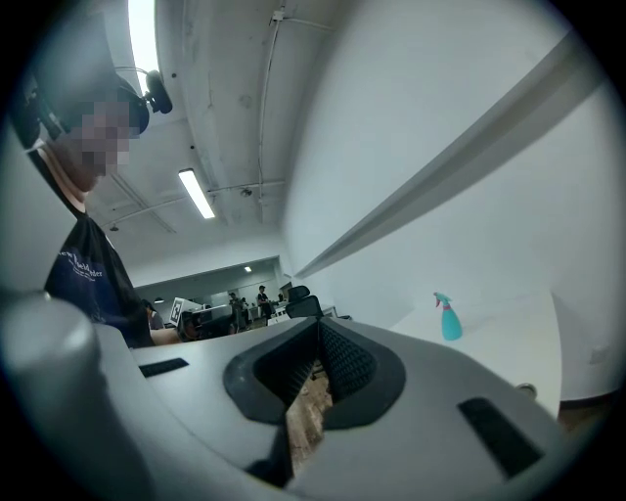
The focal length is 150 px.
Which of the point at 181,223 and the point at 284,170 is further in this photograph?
the point at 181,223

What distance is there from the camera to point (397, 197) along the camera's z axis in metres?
0.796

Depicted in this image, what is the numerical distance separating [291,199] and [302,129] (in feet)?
3.630

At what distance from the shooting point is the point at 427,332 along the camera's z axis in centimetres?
55.9

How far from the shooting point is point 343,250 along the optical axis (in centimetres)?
158.9

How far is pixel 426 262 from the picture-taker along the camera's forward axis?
76.3 centimetres

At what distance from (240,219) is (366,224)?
11.482ft

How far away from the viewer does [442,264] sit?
671mm

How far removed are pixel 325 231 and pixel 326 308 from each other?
1195 millimetres

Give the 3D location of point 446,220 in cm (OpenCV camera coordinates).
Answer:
(67.2, -13.4, 61.3)

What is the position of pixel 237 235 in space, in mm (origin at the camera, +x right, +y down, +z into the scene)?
(-2065, -291, 3535)

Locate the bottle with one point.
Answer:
[449, 318]

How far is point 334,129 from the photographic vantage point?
1.014 meters

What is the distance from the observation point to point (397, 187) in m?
0.679

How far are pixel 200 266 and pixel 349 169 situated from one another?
3786mm

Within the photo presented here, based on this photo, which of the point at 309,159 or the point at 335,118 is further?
the point at 309,159

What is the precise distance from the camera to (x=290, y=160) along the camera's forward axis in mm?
2116

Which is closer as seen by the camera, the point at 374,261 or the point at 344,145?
the point at 344,145
